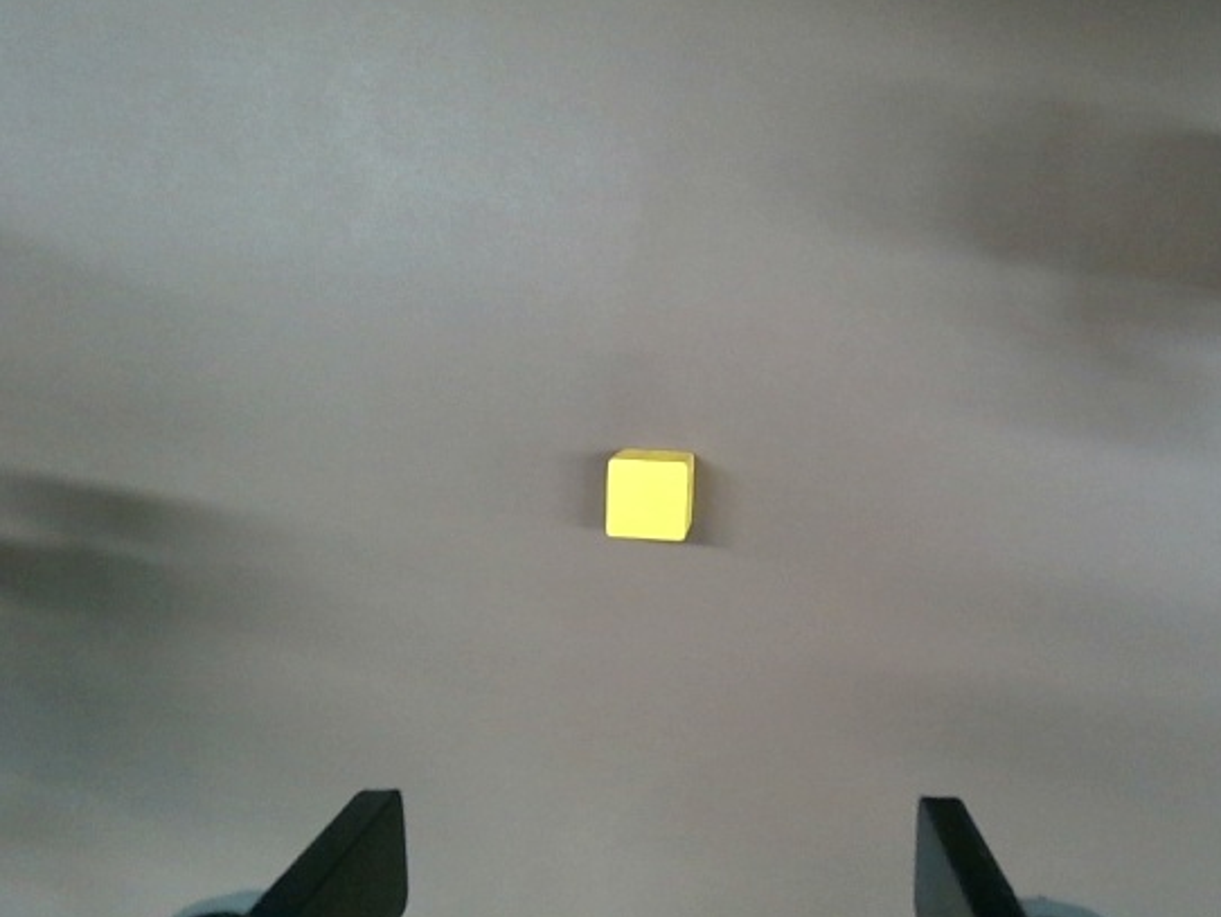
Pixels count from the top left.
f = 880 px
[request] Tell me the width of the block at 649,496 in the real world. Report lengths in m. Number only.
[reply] 0.056
